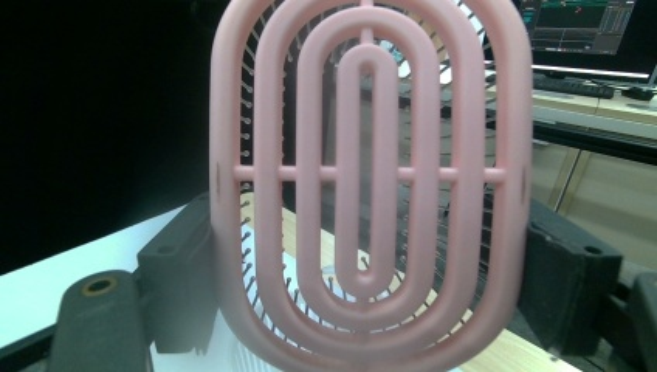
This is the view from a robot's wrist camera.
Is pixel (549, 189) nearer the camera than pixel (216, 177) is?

no

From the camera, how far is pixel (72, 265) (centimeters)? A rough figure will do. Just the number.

44

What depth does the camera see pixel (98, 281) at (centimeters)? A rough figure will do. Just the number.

6

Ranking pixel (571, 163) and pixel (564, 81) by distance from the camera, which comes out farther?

pixel (564, 81)

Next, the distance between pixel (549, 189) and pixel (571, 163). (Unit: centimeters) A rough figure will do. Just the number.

12

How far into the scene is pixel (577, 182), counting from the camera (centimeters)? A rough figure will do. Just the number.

116

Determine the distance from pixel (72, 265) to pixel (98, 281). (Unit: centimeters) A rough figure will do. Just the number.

49

